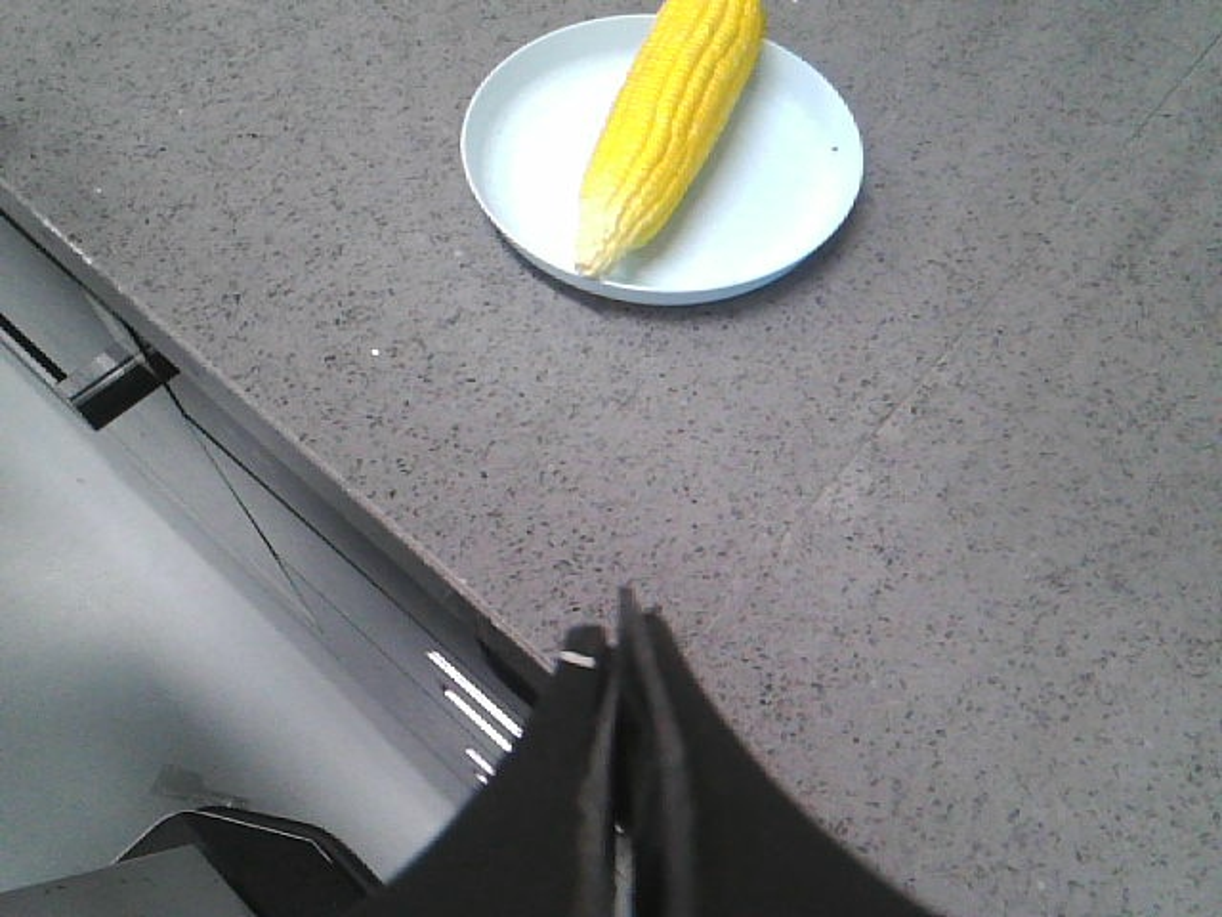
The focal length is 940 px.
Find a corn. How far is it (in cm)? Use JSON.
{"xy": [694, 65], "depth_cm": 41.6}
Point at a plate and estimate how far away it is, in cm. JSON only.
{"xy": [778, 182], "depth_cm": 44.5}
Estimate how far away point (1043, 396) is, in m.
0.390
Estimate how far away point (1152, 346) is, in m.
0.406
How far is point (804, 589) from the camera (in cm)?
34.0
